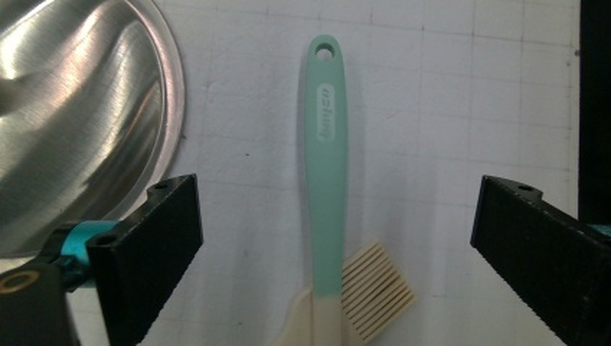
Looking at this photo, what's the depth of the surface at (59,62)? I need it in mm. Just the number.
131

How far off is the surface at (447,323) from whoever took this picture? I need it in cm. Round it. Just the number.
13

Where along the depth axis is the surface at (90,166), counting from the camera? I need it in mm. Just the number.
130

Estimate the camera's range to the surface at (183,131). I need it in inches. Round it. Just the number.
5

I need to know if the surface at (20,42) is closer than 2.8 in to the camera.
No.

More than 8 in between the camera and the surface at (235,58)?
No.

